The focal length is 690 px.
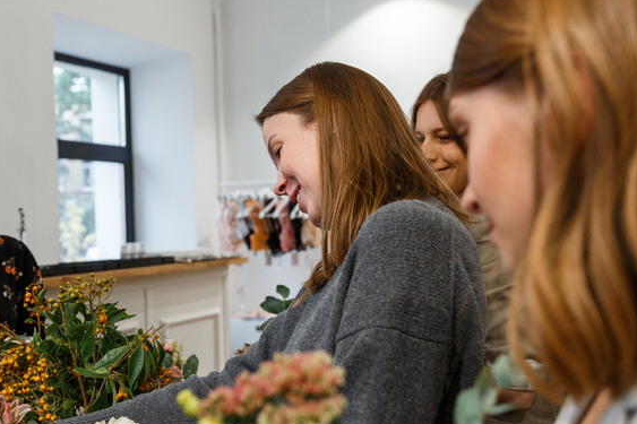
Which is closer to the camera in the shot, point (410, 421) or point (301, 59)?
point (410, 421)

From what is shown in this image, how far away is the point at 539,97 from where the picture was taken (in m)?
0.50

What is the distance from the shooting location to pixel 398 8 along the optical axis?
5.42 m

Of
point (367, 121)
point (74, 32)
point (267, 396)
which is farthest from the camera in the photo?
point (74, 32)

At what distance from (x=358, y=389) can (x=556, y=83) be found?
41 cm

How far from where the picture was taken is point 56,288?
334 cm

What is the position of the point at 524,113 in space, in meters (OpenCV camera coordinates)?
(0.15, -0.07, 0.51)

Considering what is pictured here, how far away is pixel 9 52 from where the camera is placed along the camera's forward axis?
4042 millimetres

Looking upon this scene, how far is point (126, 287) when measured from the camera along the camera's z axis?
367cm

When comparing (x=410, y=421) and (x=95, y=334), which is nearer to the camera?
(x=410, y=421)

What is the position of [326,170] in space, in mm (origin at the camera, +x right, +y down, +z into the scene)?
(12, -62, 1041)

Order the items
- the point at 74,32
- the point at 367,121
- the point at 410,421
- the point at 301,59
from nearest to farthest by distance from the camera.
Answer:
the point at 410,421
the point at 367,121
the point at 74,32
the point at 301,59

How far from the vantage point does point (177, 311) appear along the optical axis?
4.13 metres

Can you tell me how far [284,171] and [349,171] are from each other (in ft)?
0.50

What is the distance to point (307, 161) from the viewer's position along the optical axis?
108 centimetres

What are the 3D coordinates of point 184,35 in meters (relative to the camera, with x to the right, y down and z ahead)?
(-1.09, -1.43, 5.67)

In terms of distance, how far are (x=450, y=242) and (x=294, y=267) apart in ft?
16.1

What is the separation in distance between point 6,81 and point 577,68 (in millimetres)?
4111

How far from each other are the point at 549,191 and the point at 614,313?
0.31ft

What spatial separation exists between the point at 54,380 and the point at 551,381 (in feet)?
2.96

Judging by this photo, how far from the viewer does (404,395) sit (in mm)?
753

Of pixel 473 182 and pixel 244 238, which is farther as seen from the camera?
pixel 244 238

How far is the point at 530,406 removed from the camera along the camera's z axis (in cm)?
130
